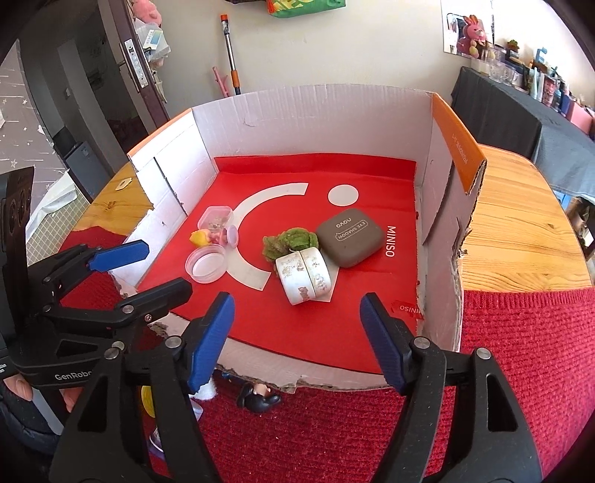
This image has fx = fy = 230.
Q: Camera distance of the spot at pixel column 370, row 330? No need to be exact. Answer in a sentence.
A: The spot at pixel column 370, row 330 is at a depth of 94 mm.
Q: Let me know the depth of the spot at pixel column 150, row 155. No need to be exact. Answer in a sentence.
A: The spot at pixel column 150, row 155 lies at roughly 196 mm from the camera.
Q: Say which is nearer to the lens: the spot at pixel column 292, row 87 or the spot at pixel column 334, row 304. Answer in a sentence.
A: Of the spot at pixel column 292, row 87 and the spot at pixel column 334, row 304, the one in front from the camera's view is the spot at pixel column 334, row 304.
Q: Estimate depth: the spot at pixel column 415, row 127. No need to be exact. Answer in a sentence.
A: In this image, the depth of the spot at pixel column 415, row 127 is roughly 181 mm.
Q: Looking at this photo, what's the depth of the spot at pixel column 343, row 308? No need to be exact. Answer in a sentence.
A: From where the picture was taken, the spot at pixel column 343, row 308 is about 157 mm away.
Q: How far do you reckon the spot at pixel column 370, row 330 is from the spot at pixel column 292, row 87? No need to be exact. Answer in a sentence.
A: The spot at pixel column 370, row 330 and the spot at pixel column 292, row 87 sit about 225 mm from each other.
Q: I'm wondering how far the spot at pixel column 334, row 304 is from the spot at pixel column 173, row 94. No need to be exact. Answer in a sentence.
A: The actual distance between the spot at pixel column 173, row 94 and the spot at pixel column 334, row 304 is close to 1643 mm.
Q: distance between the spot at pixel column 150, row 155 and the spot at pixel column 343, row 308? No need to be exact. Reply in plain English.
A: Straight-line distance, the spot at pixel column 150, row 155 to the spot at pixel column 343, row 308: 236 mm.
